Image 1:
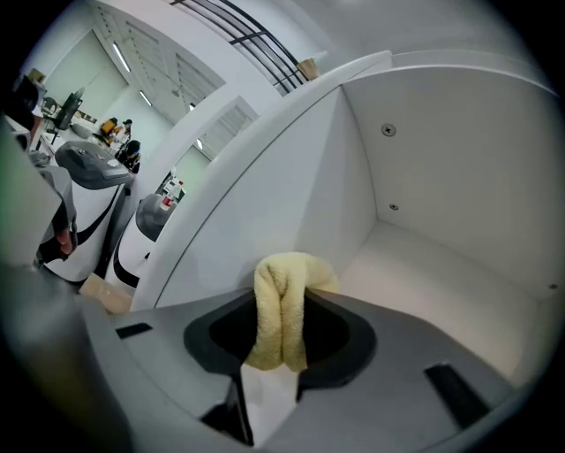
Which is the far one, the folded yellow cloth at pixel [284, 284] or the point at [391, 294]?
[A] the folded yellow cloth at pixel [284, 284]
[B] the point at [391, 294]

B

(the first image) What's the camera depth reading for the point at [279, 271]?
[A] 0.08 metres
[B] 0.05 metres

A

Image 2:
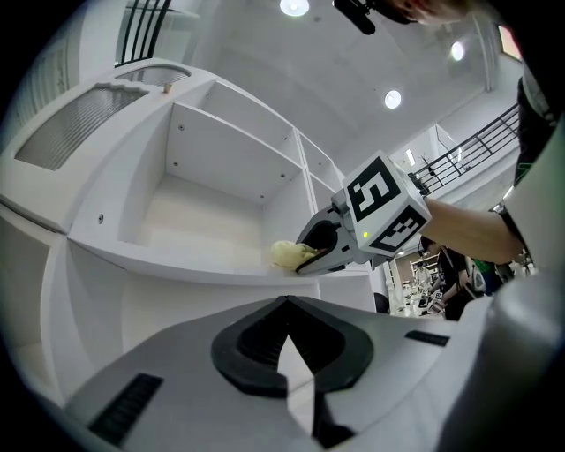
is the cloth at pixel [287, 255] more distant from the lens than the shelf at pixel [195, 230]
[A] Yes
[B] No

B

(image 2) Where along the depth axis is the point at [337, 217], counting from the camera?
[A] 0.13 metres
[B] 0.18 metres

B

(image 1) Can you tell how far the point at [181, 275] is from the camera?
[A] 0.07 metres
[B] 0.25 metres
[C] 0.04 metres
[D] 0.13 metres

A

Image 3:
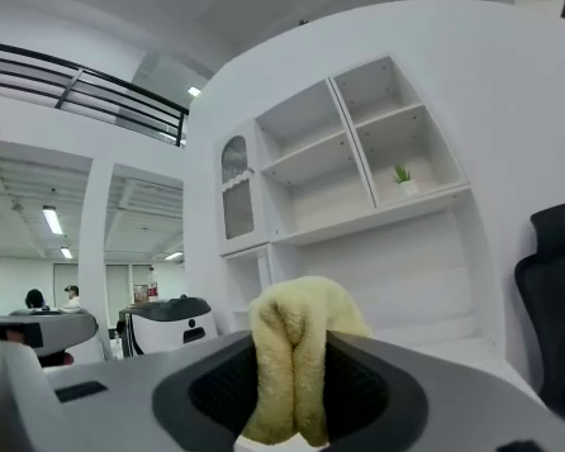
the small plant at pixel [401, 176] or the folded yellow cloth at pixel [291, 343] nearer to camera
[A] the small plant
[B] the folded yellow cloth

B

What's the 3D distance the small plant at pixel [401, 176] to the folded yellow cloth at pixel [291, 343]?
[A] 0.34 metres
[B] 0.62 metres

B

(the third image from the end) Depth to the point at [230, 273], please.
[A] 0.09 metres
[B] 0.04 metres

A

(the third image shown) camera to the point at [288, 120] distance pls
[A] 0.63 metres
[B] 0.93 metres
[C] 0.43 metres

B

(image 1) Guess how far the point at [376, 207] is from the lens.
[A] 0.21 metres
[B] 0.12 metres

A

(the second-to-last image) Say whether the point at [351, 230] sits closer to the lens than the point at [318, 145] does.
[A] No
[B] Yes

B

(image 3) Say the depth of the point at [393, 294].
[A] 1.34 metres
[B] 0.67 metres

B

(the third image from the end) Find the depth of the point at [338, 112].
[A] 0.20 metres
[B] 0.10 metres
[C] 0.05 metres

B

